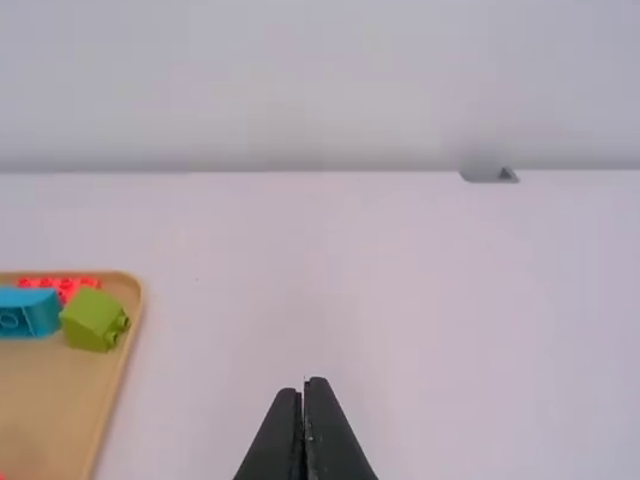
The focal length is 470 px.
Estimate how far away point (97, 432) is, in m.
0.27
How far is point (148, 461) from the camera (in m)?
0.27
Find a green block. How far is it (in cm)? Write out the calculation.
Location: (95, 318)
Edge pixels: (73, 347), (111, 296)
Apparent size = sqrt((111 - 73)^2 + (347 - 296)^2) = 64 px
Physical size: about 4.3 cm
Distance = focal length * physical size / apparent size = 470 * 4.3 / 64 = 31.6 cm
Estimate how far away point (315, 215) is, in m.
0.48
